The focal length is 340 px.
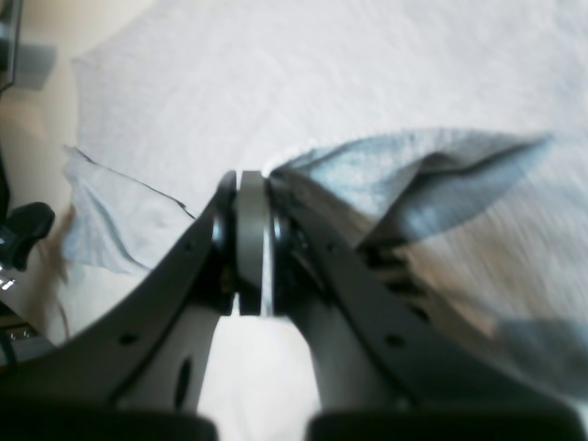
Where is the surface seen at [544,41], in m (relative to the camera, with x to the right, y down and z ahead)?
(0.108, -0.078, 0.157)

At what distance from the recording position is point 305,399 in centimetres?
22.3

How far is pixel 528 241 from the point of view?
15.8 centimetres

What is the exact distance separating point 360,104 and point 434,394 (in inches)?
7.23

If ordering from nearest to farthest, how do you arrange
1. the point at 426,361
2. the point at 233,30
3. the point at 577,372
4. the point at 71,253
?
the point at 426,361 → the point at 577,372 → the point at 233,30 → the point at 71,253

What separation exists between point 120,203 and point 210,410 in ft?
0.814

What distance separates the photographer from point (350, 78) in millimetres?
210

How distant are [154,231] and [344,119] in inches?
8.90

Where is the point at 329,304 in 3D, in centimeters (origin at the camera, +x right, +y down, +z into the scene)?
(0.7, 1.8, 7.3)

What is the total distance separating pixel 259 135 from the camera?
0.830 feet

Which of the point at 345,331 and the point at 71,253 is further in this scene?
the point at 71,253

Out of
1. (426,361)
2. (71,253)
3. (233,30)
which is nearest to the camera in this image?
(426,361)

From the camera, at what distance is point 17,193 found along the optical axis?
0.648 m

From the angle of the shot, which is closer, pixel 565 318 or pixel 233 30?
pixel 565 318

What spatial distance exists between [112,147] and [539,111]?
1.349ft

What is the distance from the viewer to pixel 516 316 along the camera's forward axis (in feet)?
0.524

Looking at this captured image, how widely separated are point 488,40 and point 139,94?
1.095 feet

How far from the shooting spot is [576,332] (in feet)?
0.484

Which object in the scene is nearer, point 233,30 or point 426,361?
point 426,361

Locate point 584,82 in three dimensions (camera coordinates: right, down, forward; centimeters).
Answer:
(11.9, -5.7, 14.9)

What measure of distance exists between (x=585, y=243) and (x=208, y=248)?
0.505ft

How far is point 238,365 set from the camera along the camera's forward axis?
259mm

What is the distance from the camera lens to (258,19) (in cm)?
25.6
